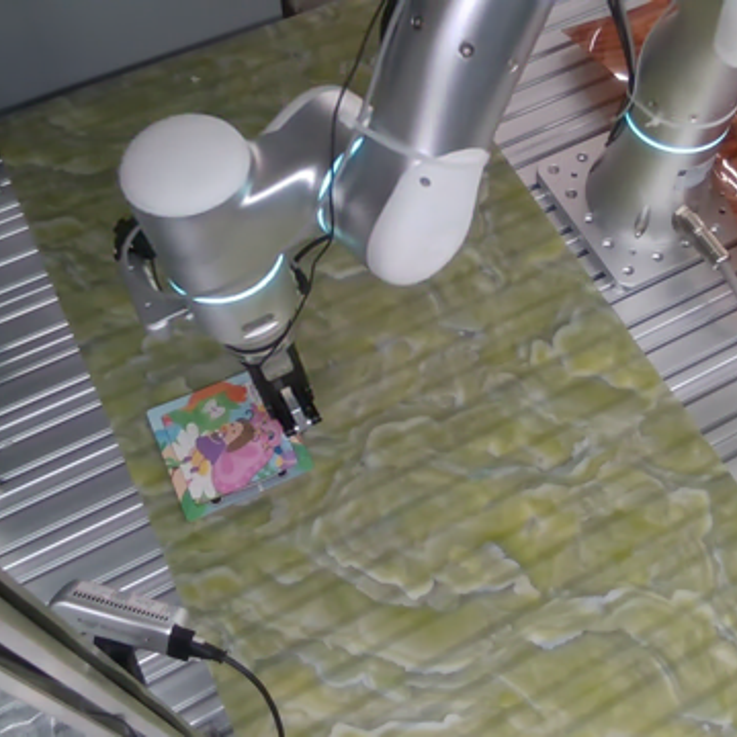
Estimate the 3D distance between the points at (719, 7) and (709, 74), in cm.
9.5
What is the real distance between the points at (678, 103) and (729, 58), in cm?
8.0
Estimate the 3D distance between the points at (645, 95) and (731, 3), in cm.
17.7
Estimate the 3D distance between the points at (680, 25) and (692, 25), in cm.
1.8
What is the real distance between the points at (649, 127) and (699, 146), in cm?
6.1
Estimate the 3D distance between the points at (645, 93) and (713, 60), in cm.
10.0
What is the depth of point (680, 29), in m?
0.960
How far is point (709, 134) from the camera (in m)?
1.065
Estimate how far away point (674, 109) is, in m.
1.033
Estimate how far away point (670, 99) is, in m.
1.025
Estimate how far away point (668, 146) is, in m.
1.082
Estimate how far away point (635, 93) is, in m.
1.072
